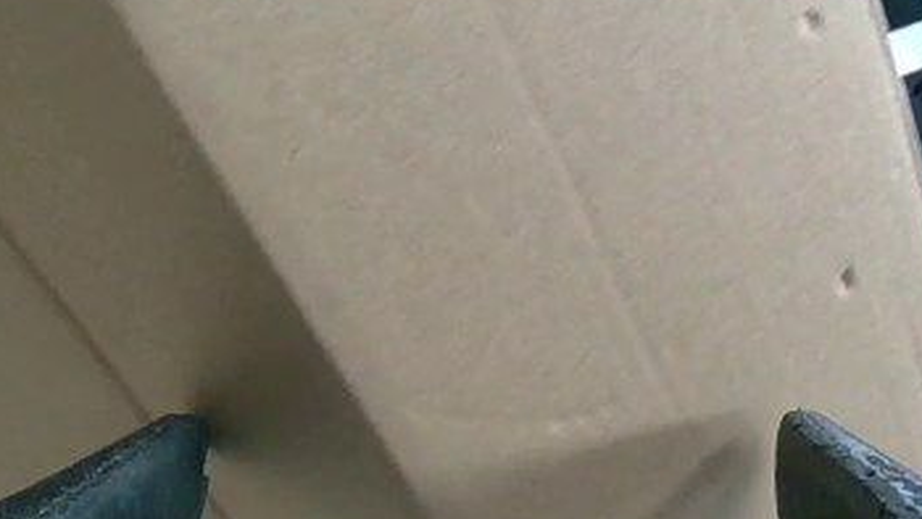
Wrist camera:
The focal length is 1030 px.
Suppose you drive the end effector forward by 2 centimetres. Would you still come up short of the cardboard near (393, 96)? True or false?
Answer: false
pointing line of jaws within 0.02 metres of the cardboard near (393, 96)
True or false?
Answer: false
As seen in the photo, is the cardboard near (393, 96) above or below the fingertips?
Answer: above
